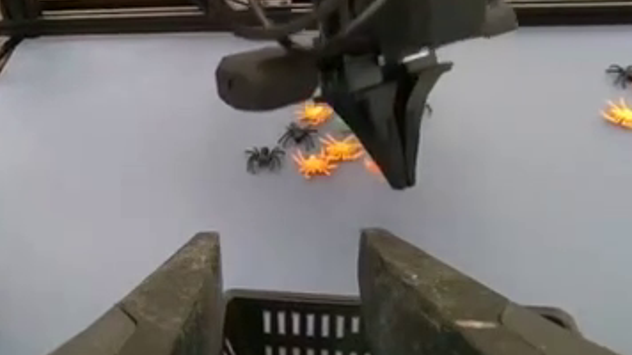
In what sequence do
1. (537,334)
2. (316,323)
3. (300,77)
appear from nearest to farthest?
(537,334)
(316,323)
(300,77)

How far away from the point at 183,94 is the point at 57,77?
13.5 centimetres

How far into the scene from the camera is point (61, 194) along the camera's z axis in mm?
396

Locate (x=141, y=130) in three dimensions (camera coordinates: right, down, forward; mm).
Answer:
(-143, -39, 454)

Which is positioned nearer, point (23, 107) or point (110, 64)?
point (23, 107)

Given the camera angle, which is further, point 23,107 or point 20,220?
point 23,107

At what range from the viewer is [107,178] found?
409 mm

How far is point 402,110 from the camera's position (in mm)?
343

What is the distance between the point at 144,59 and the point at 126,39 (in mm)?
51

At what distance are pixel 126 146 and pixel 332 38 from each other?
21.5 cm

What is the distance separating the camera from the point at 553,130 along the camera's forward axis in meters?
0.45

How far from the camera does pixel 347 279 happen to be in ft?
1.13

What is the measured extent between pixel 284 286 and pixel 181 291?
26.7cm

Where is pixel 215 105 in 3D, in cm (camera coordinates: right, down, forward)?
(-8.6, -6.1, 48.0)

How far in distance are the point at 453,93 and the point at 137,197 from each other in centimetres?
26.9

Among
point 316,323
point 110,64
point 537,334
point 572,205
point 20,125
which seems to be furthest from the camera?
point 110,64

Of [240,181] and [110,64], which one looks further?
[110,64]

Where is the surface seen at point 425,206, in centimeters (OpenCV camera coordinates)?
(6.9, 1.9, 39.0)

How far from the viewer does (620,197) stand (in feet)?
1.31

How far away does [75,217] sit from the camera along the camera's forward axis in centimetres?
37.8

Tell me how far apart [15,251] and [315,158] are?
0.708ft

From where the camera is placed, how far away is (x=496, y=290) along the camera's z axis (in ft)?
1.12

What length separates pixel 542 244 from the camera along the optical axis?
368 mm
